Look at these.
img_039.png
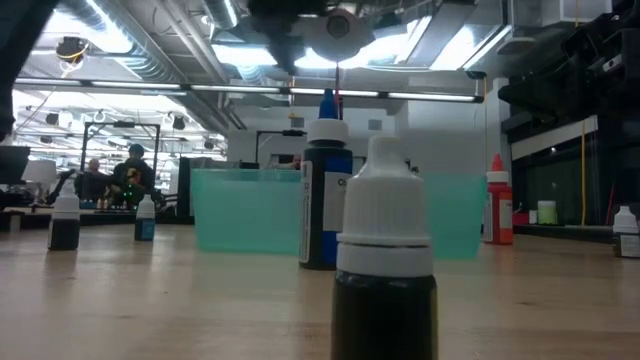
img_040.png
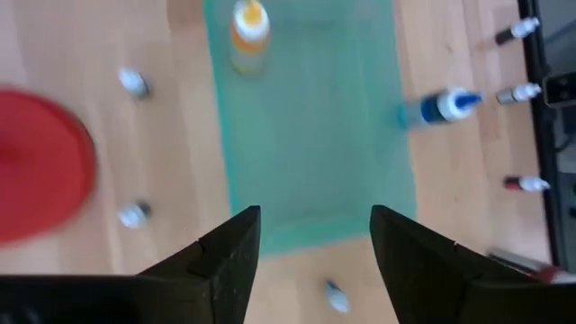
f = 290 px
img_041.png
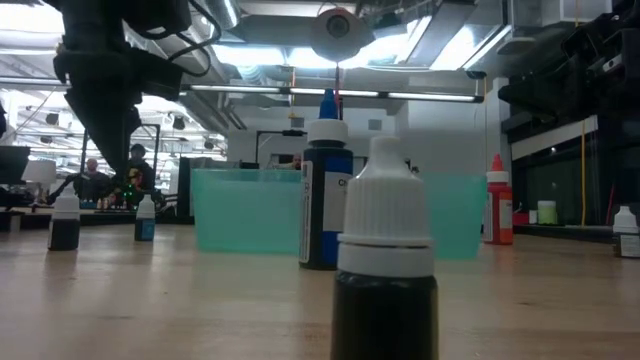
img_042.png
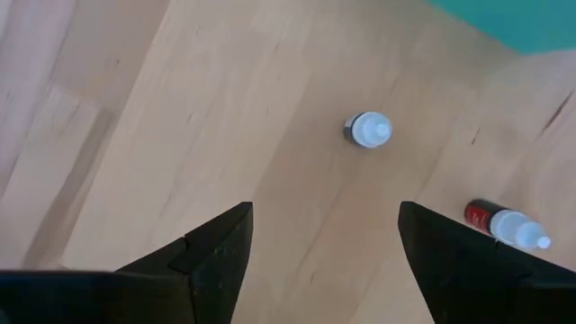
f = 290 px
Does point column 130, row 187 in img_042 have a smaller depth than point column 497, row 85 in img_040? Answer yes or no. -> yes
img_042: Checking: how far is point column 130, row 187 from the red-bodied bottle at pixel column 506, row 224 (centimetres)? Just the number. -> 21.6
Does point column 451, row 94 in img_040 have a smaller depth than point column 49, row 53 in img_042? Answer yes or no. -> no
